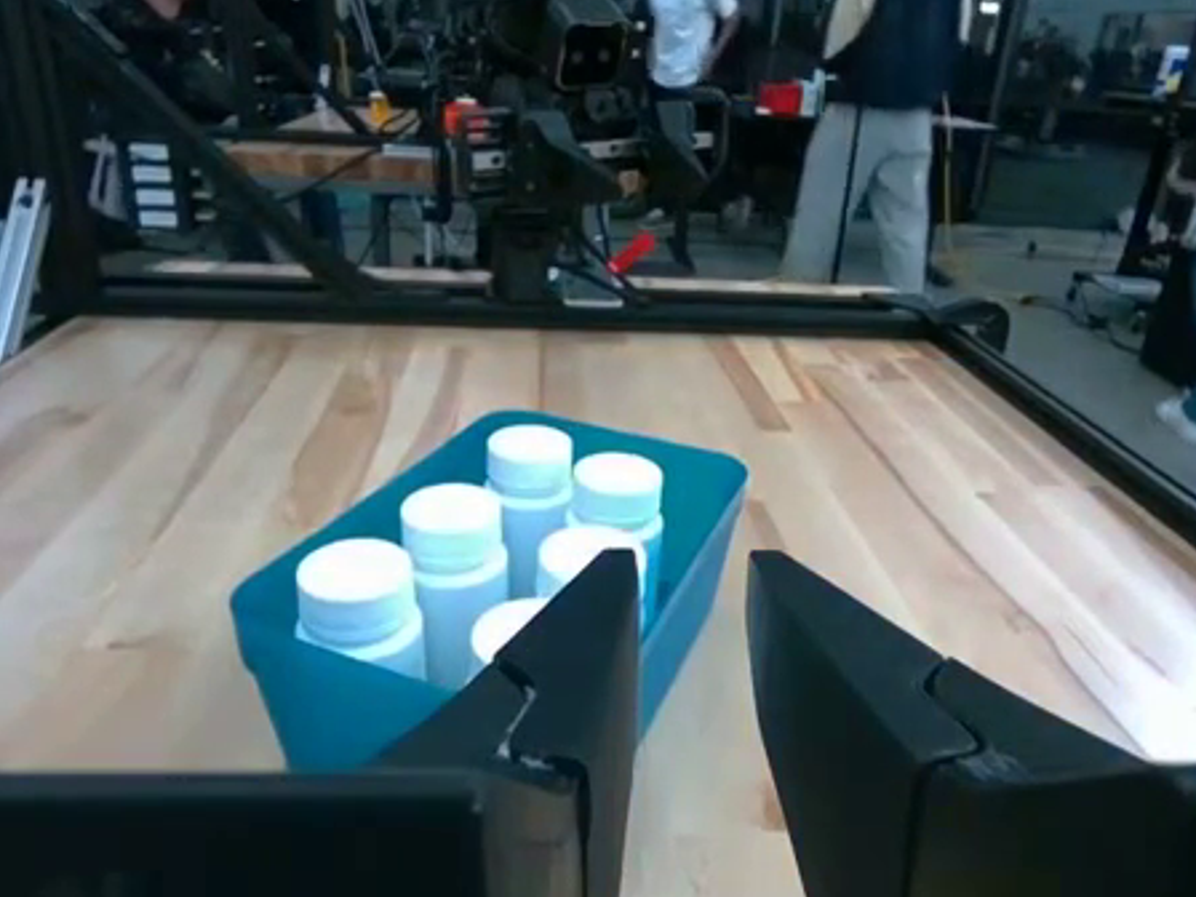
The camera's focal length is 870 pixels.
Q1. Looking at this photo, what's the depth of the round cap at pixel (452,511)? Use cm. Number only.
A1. 29.6

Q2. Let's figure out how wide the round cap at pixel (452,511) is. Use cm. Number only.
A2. 3.2

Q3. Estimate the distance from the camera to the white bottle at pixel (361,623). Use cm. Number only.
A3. 26.2

